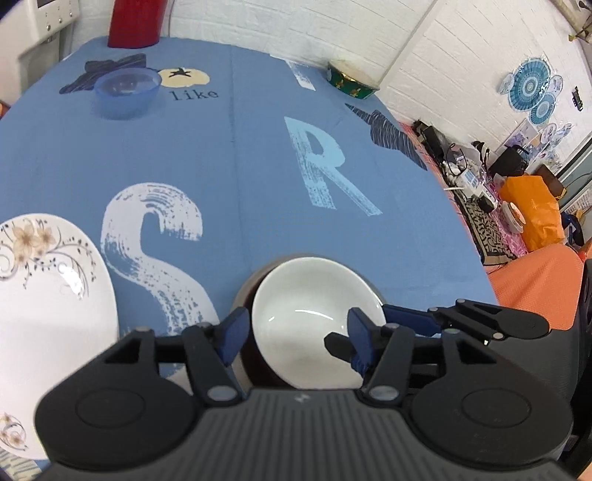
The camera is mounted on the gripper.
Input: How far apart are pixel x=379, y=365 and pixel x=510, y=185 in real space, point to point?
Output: approx. 137.3 cm
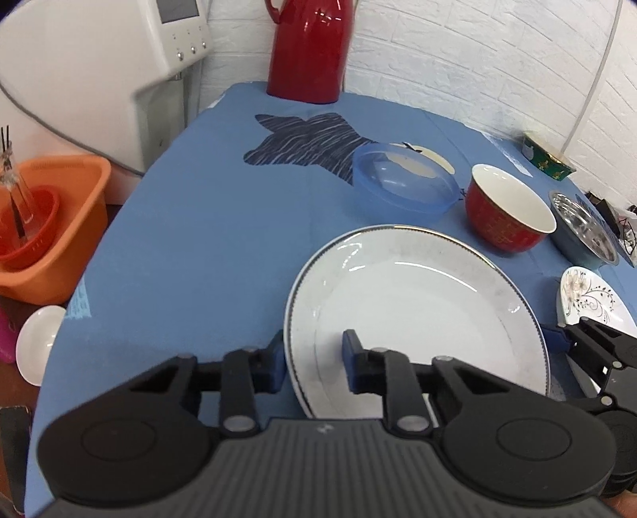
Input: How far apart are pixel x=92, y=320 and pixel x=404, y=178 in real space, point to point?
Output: approx. 30.9 cm
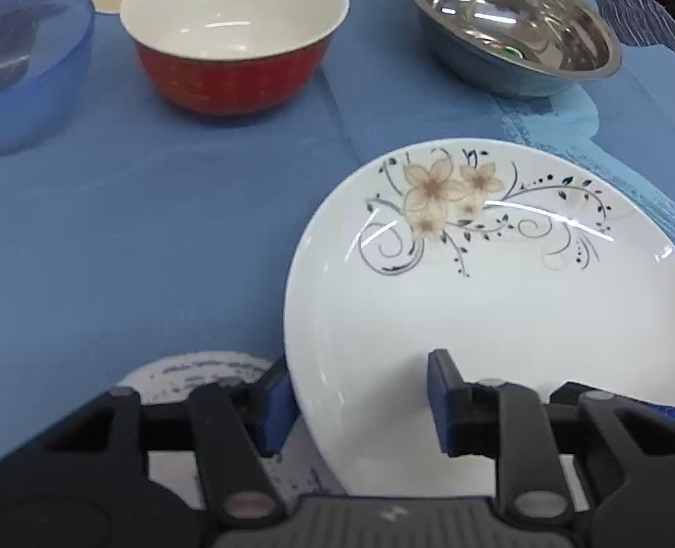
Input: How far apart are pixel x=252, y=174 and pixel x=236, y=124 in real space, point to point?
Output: approx. 3.4 cm
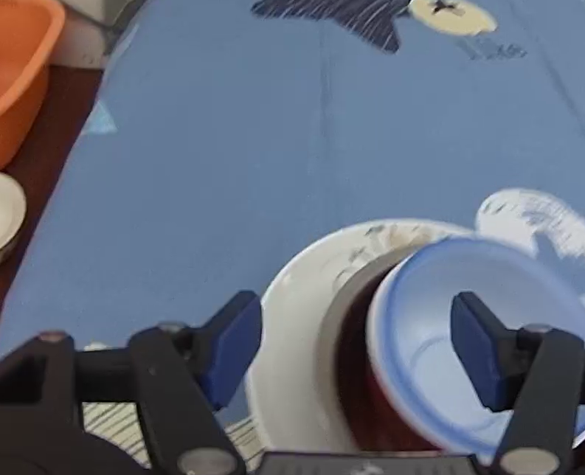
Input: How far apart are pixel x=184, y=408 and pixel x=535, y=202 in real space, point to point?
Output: approx. 37.2 cm
